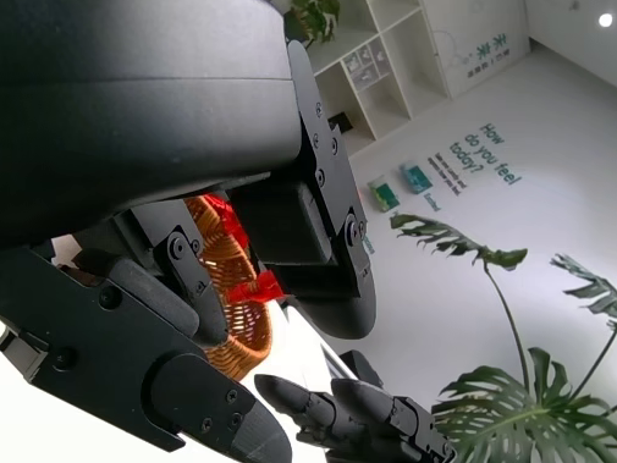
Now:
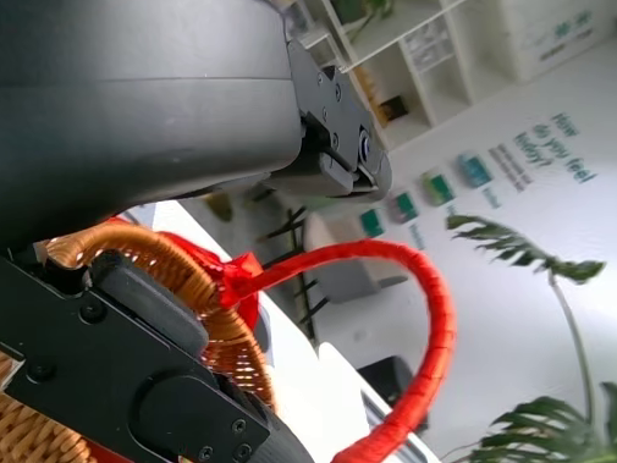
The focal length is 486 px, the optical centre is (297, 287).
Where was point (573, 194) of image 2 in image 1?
[502, 196]
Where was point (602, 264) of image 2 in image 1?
[525, 251]
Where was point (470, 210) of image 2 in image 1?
[412, 212]
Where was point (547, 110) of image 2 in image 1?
[476, 121]
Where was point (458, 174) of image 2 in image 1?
[401, 182]
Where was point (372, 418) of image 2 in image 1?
[332, 369]
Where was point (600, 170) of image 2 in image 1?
[525, 173]
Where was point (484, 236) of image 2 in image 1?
[424, 232]
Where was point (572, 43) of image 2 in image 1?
[493, 62]
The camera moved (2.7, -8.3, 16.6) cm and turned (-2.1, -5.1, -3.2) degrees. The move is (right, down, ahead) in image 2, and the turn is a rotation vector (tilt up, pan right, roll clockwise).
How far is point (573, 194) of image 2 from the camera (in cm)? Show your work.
Same point in image 1: (502, 196)
Lens distortion: small
With the camera's turn undone = (502, 196) rotated by (2.1, 5.1, 3.2) degrees = (562, 186)
Shift in x = 562 - 573 = -11 px
Pixels from centre = 562 - 297 = 265 px
Depth = (focal length · move right - pixels from centre · move ahead) / shift = (486 · 2.7 - 265 · 16.6) / (-11) = (1312.2 - 4399) / (-11) = -3086.8 / (-11) = 280.6 cm
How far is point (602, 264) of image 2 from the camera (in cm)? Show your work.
Same point in image 1: (525, 251)
Lens distortion: small
With the camera's turn undone = (525, 251) rotated by (2.1, 5.1, 3.2) degrees = (583, 246)
Shift in x = 583 - 602 = -19 px
Pixels from centre = 583 - 297 = 286 px
Depth = (focal length · move right - pixels from centre · move ahead) / shift = (486 · 2.7 - 286 · 16.6) / (-19) = (1312.2 - 4747.6) / (-19) = -3435.4 / (-19) = 180.8 cm
